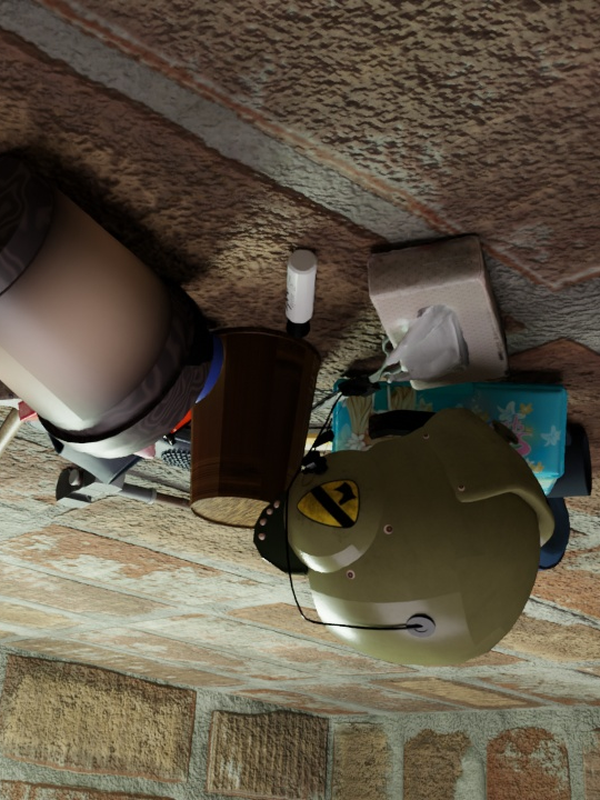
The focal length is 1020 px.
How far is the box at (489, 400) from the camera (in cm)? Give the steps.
Edges: (335, 410), (567, 441)
Real span ≈ 24.2 cm
Span in pixels = √((567 - 335)² + (441 - 410)²) = 234 px
Distance from the camera = focal length × real span / span in pixels = 1020 × 24.2 / 234 = 105.5 cm
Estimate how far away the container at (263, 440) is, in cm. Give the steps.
Edges: (268, 330), (232, 527)
Real span ≈ 19.9 cm
Span in pixels = √((268 - 232)² + (527 - 330)²) = 200 px
Distance from the camera = focal length × real span / span in pixels = 1020 × 19.9 / 200 = 101.5 cm
